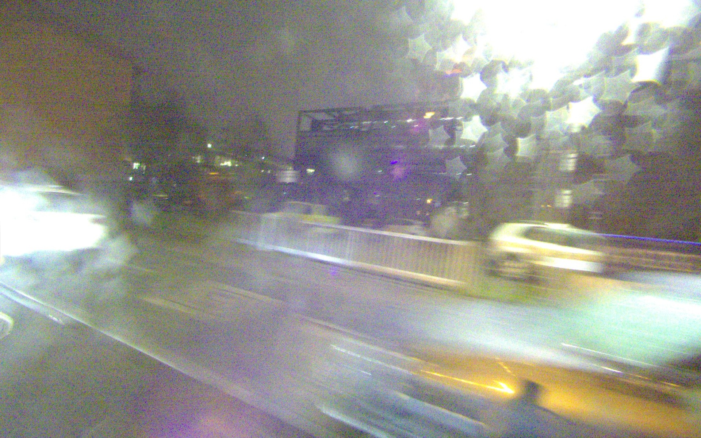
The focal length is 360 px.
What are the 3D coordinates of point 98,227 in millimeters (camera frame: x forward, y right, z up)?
(7066, -4982, 28)

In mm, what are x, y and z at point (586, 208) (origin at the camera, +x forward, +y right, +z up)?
(37056, 24122, 1993)

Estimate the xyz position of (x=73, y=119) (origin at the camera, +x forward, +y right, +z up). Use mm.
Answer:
(35338, -27354, 10275)

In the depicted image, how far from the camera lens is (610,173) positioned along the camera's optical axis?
119 feet

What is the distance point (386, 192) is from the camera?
49.4 metres

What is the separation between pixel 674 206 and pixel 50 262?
3699 centimetres

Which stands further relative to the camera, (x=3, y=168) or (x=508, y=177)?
(x=508, y=177)

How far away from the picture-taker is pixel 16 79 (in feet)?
105

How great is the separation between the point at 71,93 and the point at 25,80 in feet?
11.5

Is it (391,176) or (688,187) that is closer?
(688,187)

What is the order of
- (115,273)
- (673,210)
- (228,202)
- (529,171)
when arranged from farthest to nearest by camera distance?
1. (529,171)
2. (673,210)
3. (228,202)
4. (115,273)

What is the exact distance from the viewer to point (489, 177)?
4266 centimetres

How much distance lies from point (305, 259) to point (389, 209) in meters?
39.7

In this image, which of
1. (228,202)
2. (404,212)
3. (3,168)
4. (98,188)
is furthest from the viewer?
(404,212)

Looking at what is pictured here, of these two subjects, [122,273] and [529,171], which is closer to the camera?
[122,273]

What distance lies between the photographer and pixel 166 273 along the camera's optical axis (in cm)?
694

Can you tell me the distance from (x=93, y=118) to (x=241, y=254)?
37.6m

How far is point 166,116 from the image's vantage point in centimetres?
1618

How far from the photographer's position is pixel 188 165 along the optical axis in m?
15.2

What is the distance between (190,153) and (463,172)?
132ft

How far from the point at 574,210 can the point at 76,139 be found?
5122 centimetres

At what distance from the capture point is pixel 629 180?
117 feet

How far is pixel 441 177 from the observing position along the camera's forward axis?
4563 cm
